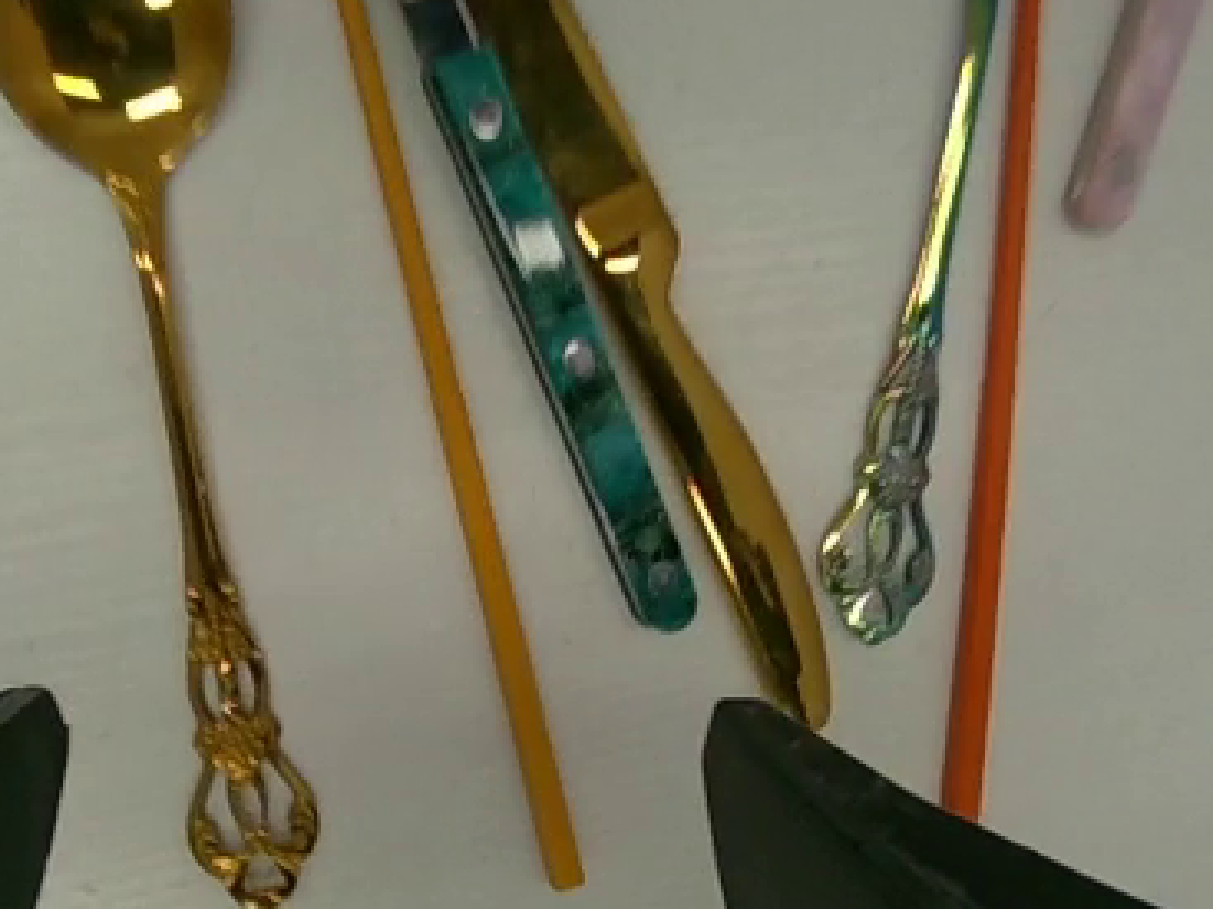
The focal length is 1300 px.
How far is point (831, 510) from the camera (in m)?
0.262
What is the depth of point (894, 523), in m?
0.264
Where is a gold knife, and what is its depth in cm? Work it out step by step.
Position in the image: (580, 130)
Edges: (582, 246), (666, 208)
Apparent size = sqrt((666 - 582)**2 + (246 - 208)**2) = 92 px
Physical size ~ 1.8 cm
Depth = focal length * physical size / apparent size = 1300 * 1.8 / 92 = 25.4 cm
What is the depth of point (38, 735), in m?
0.143
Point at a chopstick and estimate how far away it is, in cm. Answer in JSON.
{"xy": [467, 484], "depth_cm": 24.6}
